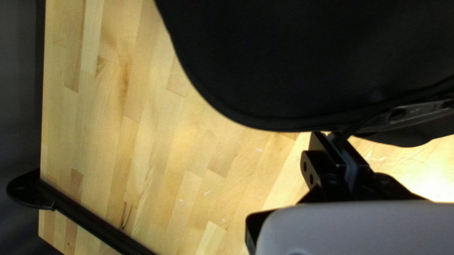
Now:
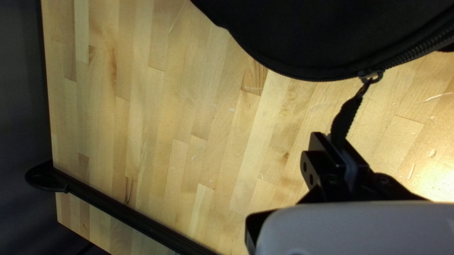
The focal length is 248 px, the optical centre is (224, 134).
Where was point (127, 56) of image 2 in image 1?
[142, 74]
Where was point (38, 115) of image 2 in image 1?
[26, 116]
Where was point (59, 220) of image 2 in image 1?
[40, 235]
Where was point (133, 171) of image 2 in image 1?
[134, 197]
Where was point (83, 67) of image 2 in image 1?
[88, 78]
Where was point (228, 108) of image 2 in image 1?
[254, 147]
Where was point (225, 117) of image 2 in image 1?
[249, 157]
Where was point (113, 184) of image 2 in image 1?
[109, 206]
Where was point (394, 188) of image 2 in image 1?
on the gripper
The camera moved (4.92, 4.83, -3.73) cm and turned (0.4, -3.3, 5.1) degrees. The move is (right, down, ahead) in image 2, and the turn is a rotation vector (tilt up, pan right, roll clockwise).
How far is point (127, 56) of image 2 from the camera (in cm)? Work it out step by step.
Match in image 1: (142, 74)
Lens distortion: small
Corrected for the turn = (142, 74) rotated by (-0.4, 3.3, -5.1) degrees = (153, 84)
Parallax in y = 84 - 56 = 28 px
Pixels from centre = 84 - 134 = -50 px
Depth = (focal length * move down - pixels from centre * move ahead) / parallax = (248 * 4.83 - (-50) * (-3.73)) / 28 = (1197.84 - 186.5) / 28 = 1011.34 / 28 = 36.1 cm
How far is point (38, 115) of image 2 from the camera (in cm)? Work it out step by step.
Match in image 1: (26, 116)
Lens distortion: small
Corrected for the turn = (26, 116) rotated by (-0.4, 3.3, -5.1) degrees = (48, 135)
Parallax in y = 135 - 115 = 20 px
Pixels from centre = 135 - 134 = 1 px
Depth = (focal length * move down - pixels from centre * move ahead) / parallax = (248 * 4.83 - 1 * (-3.73)) / 20 = (1197.84 - (-3.73)) / 20 = 1201.57 / 20 = 60.1 cm
